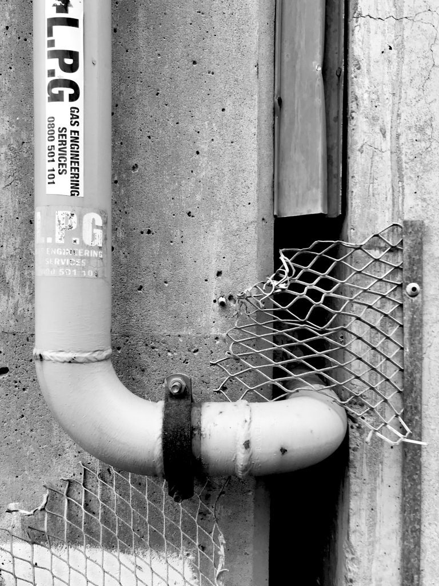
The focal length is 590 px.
object width the horizontal pipe at (212,425) (centimetres) = 6.2
the metal bracket at (178,437)_width (centimetres) = 2.3
the lpg sticker label at (70,242) physical width (centimetres) = 6.8
true length of the metal bracket at (178,437) (centimetres) = 10.0
